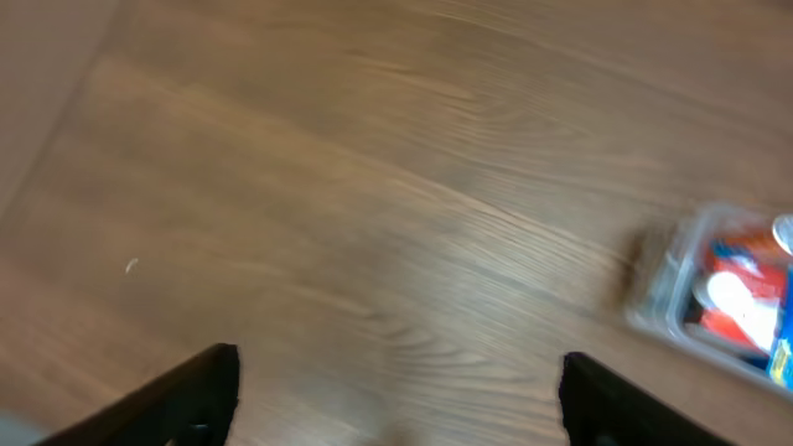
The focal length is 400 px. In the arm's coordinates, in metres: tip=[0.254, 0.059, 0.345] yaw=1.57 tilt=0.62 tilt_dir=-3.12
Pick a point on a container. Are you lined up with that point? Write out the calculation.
Container: at (651, 284)
Going straight down, the gripper lands at: (402, 307)
Offset right in the image ~ 0.247 m
Offset up in the image ~ 0.026 m
Image right, in the arm's axes = (cos(yaw), sin(yaw)) = (cos(1.57), sin(1.57)) = (0.001, 1.000)
Image up, in the arm's axes = (-sin(yaw), cos(yaw)) = (-1.000, 0.001)
Move = offset right * image right + offset up * image up = 0.247 * (0.001, 1.000) + 0.026 * (-1.000, 0.001) = (-0.026, 0.247) m
New position = tip + move = (0.254, 0.059) + (-0.026, 0.247) = (0.228, 0.306) m
Distance to move = sqrt((-0.026)**2 + 0.247**2) = 0.248 m
Lined up (within 0.02 m)? 0.248 >= 0.02, so no
